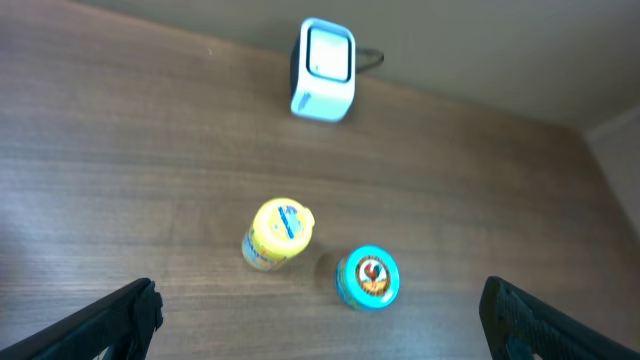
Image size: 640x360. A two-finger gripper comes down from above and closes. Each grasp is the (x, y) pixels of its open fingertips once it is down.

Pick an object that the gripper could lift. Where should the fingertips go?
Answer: [[248, 209], [306, 259]]

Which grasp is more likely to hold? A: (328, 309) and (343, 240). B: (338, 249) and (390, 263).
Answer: B

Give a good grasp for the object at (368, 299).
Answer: [[349, 246], [377, 316]]

